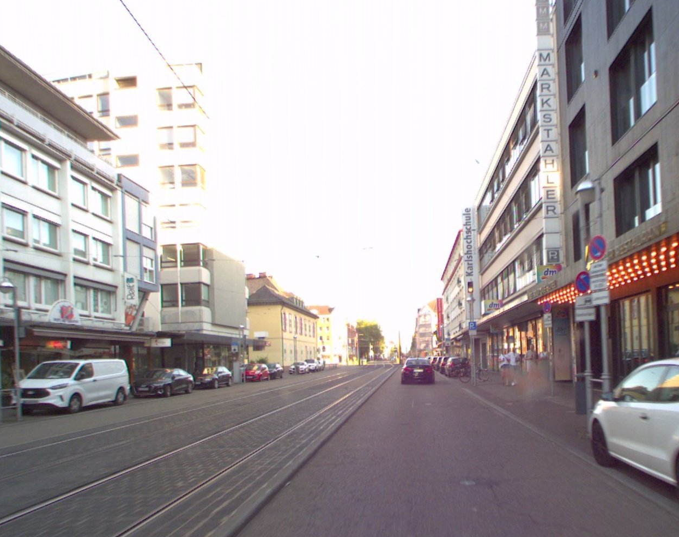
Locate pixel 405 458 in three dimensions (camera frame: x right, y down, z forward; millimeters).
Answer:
(995, 2764, 7438)

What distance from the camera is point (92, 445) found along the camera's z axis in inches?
393

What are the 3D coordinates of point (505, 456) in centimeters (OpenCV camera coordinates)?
(251, 276, 736)

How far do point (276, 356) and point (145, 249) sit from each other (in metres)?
34.7

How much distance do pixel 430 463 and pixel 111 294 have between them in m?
28.7

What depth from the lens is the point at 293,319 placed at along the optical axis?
76497mm

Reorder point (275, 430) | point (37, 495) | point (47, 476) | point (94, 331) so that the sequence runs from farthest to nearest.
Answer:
point (94, 331)
point (275, 430)
point (47, 476)
point (37, 495)

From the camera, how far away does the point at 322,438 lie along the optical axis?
9188 millimetres

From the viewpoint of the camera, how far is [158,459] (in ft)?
27.2

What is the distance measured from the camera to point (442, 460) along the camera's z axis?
7.24 metres

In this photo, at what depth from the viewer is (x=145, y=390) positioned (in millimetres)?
26644

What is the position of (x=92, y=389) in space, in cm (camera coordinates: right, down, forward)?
(-932, 468, 2103)

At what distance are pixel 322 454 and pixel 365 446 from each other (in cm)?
99

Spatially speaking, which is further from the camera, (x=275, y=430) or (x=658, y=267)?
(x=658, y=267)

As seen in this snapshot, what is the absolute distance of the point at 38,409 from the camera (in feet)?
62.9

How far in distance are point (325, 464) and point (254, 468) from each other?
101cm

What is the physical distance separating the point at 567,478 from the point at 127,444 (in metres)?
7.77

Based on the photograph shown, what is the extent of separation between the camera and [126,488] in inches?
244

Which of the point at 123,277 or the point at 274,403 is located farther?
the point at 123,277

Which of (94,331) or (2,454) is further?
(94,331)

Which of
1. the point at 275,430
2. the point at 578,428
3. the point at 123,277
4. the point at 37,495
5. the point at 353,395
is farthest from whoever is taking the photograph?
the point at 123,277

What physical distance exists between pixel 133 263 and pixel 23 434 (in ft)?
70.0

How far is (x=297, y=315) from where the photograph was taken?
79.1 metres
